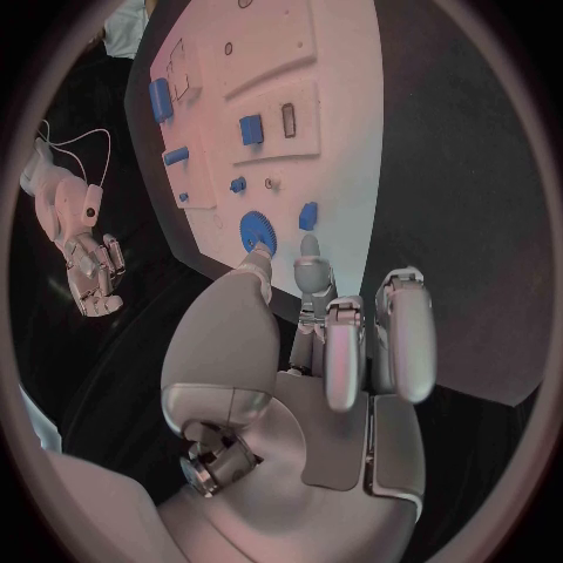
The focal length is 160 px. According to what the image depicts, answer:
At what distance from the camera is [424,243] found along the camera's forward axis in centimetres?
11.4

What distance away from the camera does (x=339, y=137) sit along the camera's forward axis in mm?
110

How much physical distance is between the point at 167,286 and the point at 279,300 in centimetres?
104.4

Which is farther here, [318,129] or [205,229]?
[205,229]

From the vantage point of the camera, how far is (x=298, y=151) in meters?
0.129

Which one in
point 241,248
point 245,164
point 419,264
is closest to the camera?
point 419,264

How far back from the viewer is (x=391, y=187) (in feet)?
0.360

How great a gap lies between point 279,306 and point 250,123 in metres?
0.232

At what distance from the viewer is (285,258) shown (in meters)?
0.219

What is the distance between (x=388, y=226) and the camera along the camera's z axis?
0.421 feet

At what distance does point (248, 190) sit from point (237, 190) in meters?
0.015

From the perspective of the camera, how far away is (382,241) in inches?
5.43

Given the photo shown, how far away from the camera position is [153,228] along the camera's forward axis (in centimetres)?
85.0

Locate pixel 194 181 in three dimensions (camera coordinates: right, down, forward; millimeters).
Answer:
(-154, -137, 226)

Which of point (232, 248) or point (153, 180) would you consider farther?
point (153, 180)

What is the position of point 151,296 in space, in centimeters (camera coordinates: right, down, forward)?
(-89.1, 7.8, 85.3)

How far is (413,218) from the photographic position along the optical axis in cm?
11.1

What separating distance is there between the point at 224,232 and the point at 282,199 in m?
0.142

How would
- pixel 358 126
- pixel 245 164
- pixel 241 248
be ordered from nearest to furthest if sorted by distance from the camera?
1. pixel 358 126
2. pixel 245 164
3. pixel 241 248

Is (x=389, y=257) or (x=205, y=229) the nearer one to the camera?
(x=389, y=257)

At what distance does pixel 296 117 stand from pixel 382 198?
0.315 ft

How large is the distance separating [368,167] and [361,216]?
3.8cm

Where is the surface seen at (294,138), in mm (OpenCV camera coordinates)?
(10, -105, 124)
